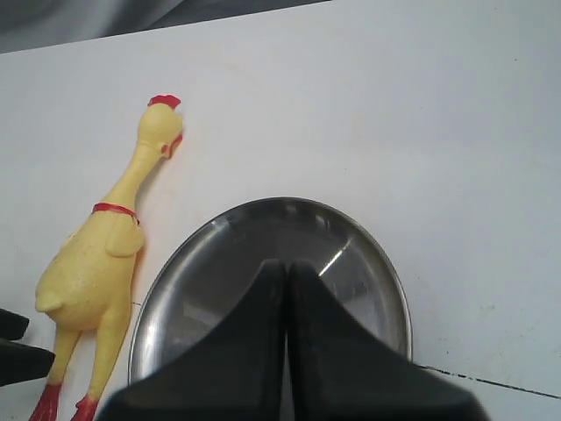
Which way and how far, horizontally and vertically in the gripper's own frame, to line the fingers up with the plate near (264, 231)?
Go 1.4 cm left and 11.6 cm down.
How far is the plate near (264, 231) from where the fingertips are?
About 31.9 cm straight-line.
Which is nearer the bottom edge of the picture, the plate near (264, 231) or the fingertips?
The fingertips are closer to the bottom edge than the plate near (264, 231).
